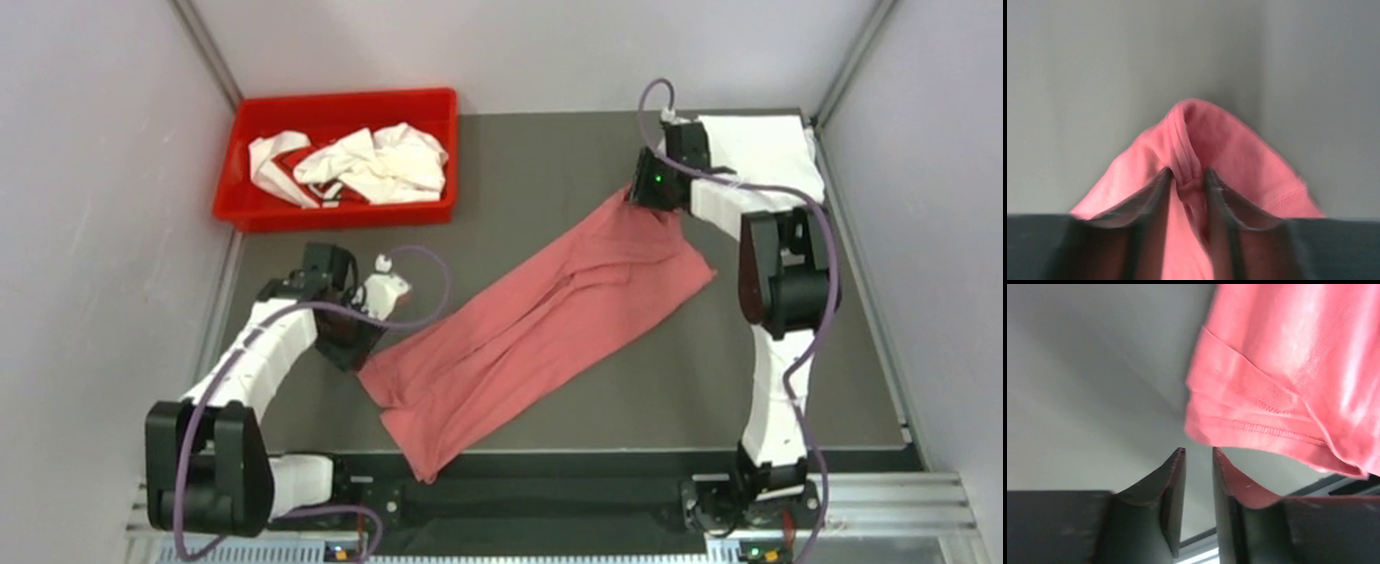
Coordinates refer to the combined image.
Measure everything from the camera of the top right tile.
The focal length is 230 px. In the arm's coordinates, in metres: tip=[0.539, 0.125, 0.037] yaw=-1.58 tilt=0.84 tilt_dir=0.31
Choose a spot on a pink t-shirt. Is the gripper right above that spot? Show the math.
Pink t-shirt: at (1199, 146)
Going straight down, the gripper lands at: (1187, 173)
Error right in the picture ≈ 0.009 m
Error up in the picture ≈ 0.018 m
Picture right, in the arm's axes = (cos(yaw), sin(yaw)) = (cos(-1.58), sin(-1.58)) = (-0.009, -1.000)
Picture up, in the arm's axes = (-sin(yaw), cos(yaw)) = (1.000, -0.009)
Move = error right × picture right + error up × picture up = 0.009 × (-0.009, -1.000) + 0.018 × (1.000, -0.009) = (0.018, -0.009) m
Target = tip + move = (0.539, 0.125) + (0.018, -0.009) = (0.557, 0.116) m
Length of the move = √(0.018² + (-0.009)²) = 0.02012 m
Lined up (within 0.02 m)? 0.02012 ≥ 0.02, so no
